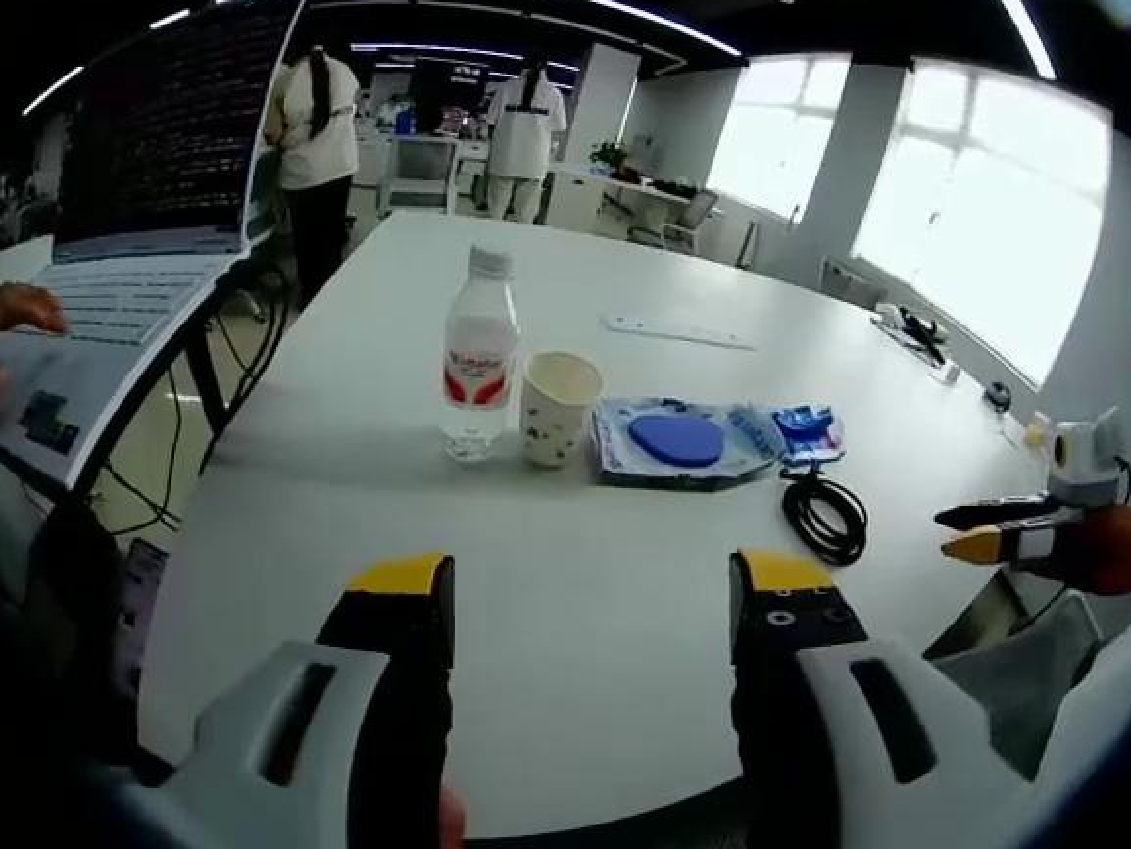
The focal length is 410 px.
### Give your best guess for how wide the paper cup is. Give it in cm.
I'd say 4.9 cm.

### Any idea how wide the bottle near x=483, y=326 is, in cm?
Approximately 4.7 cm.

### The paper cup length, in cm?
I make the paper cup about 9.9 cm.

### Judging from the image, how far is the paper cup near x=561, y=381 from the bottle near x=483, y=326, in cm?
Approximately 10.4 cm.

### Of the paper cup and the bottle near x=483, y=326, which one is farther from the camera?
Probably the paper cup.

